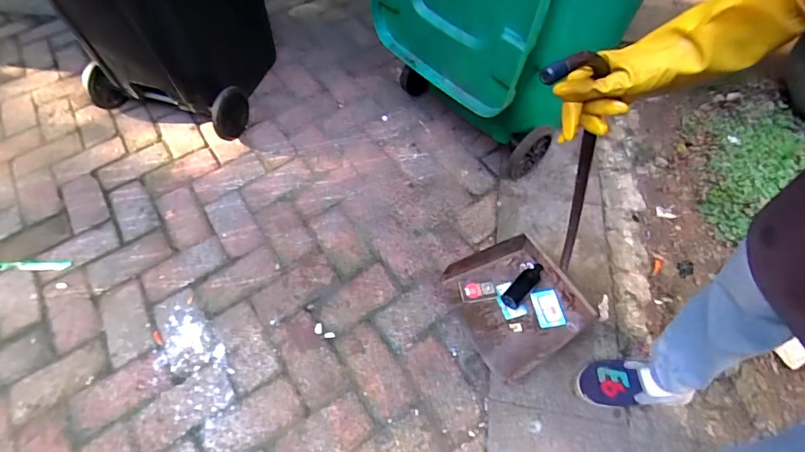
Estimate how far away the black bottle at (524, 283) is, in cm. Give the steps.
Opposite edges: (540, 264), (506, 306)
Physical size: about 13.0 cm
Apparent size = sqrt((540 - 506)^2 + (306 - 264)^2) = 54 px
Focal length: about 420 px
Depth = focal length * physical size / apparent size = 420 * 13.0 / 54 = 101.1 cm
